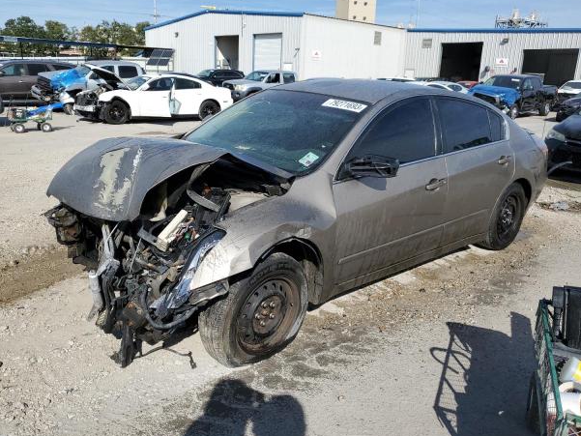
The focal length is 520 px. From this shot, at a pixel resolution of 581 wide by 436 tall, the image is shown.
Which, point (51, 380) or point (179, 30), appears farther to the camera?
point (179, 30)

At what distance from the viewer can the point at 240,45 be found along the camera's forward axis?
3654cm

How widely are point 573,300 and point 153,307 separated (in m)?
2.29

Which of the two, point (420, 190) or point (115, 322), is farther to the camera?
point (420, 190)

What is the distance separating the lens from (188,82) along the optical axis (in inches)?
674

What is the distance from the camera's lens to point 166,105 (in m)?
16.5

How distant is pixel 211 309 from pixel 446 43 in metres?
42.5

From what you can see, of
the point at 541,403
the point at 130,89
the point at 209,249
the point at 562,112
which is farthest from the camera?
the point at 562,112

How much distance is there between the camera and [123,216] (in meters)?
3.14

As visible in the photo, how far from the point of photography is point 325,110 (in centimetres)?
420

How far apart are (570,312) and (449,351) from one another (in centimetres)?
122

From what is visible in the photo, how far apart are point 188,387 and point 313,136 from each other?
2004 mm

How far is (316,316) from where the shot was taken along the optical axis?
425 centimetres

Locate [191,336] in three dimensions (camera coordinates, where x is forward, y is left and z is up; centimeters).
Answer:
(380, 72, -87)

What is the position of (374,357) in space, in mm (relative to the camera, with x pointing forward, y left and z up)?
(3713, -599, -991)

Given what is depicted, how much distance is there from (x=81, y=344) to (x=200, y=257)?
1.28 meters

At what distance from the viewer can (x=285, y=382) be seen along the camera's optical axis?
11.0 ft

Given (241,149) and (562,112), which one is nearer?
(241,149)

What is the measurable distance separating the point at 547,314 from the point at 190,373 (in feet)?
7.15

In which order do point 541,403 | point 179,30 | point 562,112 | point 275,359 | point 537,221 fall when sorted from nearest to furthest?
point 541,403, point 275,359, point 537,221, point 562,112, point 179,30

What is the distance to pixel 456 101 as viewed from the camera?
4.87 m

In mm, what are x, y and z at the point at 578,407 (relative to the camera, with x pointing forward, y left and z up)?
(2411, -1333, -877)

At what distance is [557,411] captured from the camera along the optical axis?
2142mm
